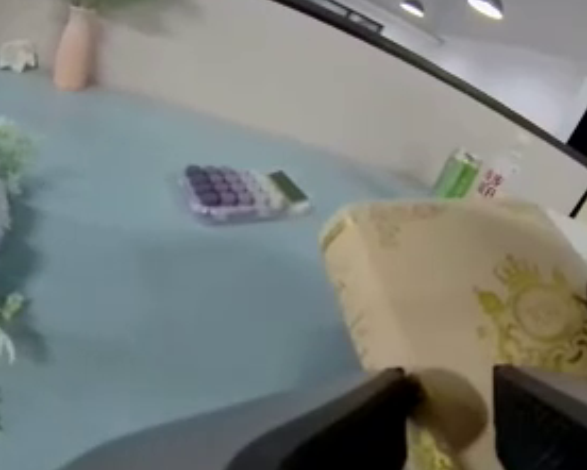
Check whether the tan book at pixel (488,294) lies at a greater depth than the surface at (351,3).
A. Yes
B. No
B.

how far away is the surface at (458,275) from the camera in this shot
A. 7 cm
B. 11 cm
B.

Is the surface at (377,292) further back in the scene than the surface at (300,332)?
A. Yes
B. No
B.

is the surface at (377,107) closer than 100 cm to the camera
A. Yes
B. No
A.

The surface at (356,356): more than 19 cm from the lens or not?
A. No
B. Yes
B.

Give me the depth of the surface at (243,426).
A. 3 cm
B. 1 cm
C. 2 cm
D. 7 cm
D.

